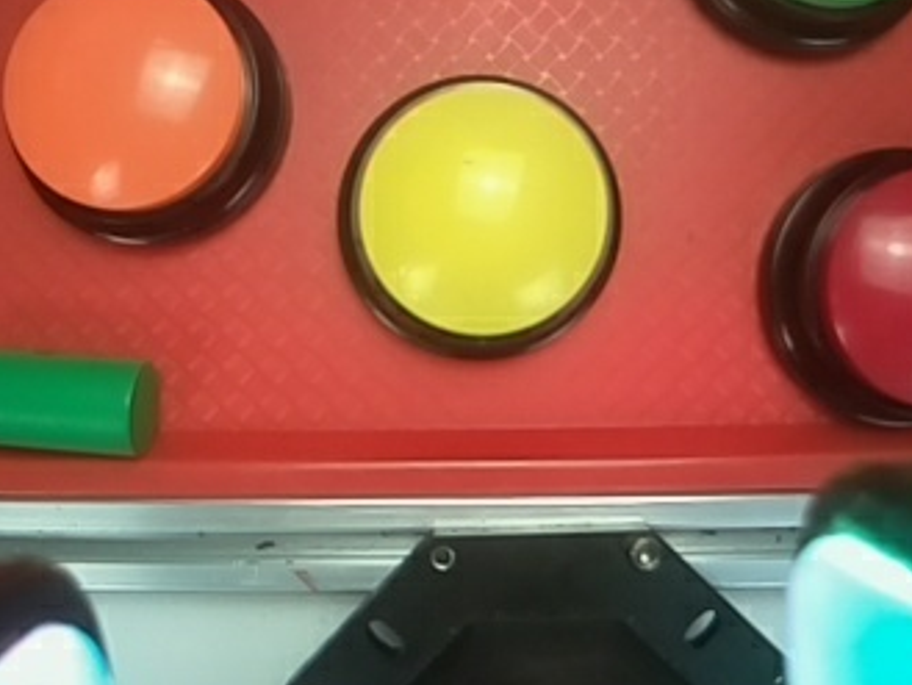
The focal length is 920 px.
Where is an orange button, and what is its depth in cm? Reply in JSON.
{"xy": [128, 84], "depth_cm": 25.5}
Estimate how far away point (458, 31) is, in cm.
29.9
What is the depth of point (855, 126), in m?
0.298
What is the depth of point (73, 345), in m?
0.291
